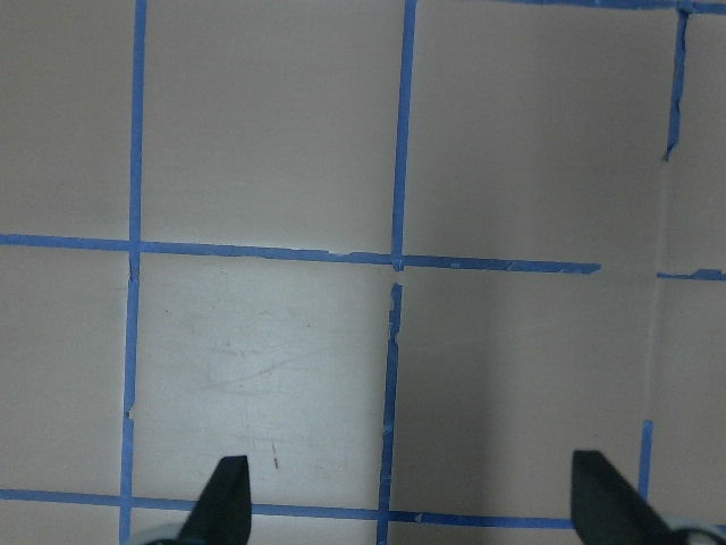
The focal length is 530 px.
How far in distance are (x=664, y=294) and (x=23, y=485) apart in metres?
0.614

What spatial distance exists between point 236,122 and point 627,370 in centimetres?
41.5

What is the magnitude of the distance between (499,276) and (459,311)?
0.047 m

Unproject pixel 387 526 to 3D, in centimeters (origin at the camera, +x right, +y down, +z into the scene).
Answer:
(1.4, 23.7, 49.4)

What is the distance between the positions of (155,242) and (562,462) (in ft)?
1.380

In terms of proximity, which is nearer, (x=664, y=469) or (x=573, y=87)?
(x=573, y=87)

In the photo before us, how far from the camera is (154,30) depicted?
1.490ft

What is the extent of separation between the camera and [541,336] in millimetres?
480

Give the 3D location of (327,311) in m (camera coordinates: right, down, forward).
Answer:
(-0.040, 0.036, 0.478)

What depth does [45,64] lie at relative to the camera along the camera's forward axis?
456 mm

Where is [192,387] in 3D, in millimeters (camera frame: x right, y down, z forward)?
(-164, 106, 484)

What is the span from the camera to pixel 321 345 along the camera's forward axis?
18.93 inches

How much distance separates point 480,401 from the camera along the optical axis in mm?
485

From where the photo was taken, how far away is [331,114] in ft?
1.515

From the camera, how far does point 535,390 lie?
48.4 cm

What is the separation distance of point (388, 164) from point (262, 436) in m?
0.272

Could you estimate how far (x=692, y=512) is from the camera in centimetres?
49.7

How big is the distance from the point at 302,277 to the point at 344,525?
0.768 ft

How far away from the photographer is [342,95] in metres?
0.460
